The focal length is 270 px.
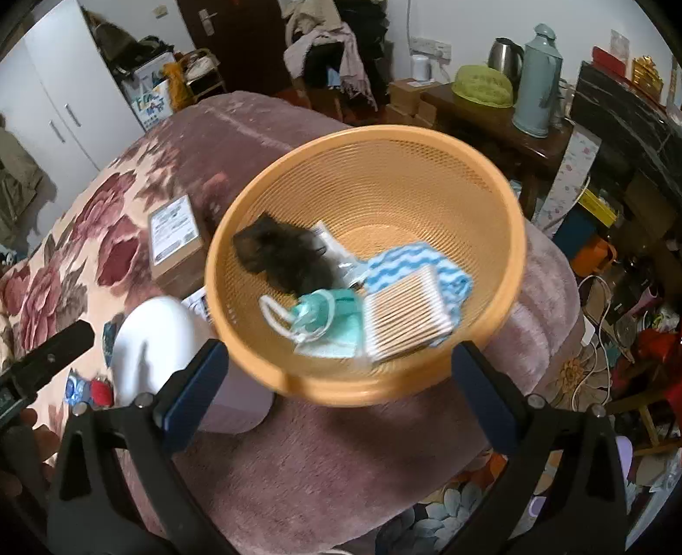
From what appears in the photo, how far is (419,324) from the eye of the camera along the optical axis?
197 millimetres

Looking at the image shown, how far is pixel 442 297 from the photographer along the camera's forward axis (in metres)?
0.205

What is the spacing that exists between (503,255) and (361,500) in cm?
24.0

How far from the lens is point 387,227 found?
324 mm

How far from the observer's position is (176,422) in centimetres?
6.2

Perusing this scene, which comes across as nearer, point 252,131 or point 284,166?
point 284,166

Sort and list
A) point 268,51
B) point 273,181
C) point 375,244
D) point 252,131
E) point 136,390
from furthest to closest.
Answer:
point 268,51 > point 252,131 > point 375,244 > point 273,181 > point 136,390

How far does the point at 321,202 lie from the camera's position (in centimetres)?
31.9

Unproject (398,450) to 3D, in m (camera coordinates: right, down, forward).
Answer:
(0.052, 0.155, 0.199)

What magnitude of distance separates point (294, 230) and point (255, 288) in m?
0.071

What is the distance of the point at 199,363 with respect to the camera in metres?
0.085

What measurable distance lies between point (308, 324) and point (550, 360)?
0.905 feet

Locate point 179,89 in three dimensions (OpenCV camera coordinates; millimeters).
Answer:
(-993, -1153, 1116)

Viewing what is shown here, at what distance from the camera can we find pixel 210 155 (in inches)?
20.52

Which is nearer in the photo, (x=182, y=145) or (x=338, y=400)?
(x=338, y=400)

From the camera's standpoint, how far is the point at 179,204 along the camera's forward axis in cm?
36.2

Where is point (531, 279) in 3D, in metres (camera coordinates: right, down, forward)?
(0.231, 0.004, 0.265)

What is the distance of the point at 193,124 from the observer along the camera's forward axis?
2.082ft

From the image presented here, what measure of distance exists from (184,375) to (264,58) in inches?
101.25

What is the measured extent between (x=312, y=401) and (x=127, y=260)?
50.0 centimetres

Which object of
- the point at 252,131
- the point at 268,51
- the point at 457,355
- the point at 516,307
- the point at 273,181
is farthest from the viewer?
the point at 268,51

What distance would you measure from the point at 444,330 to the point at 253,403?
177mm

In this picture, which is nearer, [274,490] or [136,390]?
[136,390]
